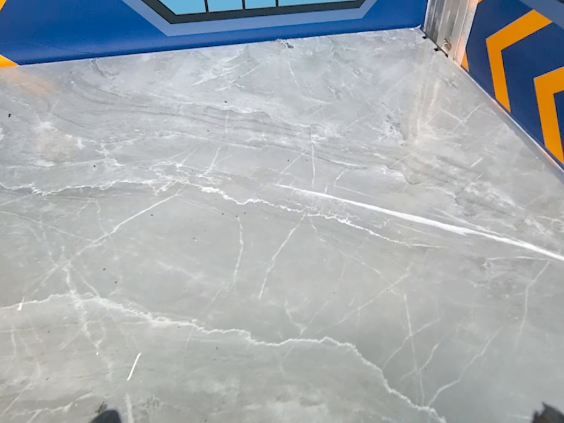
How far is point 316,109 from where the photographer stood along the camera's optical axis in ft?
1.08

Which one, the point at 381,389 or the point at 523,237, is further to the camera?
the point at 523,237

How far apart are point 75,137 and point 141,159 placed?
0.06 metres

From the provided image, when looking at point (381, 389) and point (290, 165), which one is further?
point (290, 165)

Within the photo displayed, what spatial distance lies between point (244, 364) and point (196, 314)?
0.04 m

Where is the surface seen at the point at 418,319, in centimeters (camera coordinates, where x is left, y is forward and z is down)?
(-7.0, 20.4, 5.1)

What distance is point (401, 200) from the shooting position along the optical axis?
25.9 cm

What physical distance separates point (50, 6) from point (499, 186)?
0.42 meters

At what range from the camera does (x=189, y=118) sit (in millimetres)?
327

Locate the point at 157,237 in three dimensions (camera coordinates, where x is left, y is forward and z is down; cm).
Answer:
(7.1, 24.9, 1.4)

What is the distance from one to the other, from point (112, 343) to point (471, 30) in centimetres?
45.4

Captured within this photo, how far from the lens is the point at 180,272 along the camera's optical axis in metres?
0.23

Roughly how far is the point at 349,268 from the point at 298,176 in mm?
78

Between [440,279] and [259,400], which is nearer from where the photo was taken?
[259,400]

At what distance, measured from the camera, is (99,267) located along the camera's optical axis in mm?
237

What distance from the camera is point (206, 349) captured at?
202mm

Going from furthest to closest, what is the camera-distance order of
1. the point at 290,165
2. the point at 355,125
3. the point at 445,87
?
the point at 445,87 → the point at 355,125 → the point at 290,165

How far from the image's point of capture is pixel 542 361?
7.31 inches

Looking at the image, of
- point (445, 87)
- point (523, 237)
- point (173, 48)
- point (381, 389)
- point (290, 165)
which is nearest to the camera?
point (381, 389)

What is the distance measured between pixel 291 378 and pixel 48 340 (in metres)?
0.12

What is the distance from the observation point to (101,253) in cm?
24.3

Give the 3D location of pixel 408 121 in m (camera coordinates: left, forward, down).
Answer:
(-0.101, 0.317, -0.067)

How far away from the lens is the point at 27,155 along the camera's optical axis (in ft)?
0.99
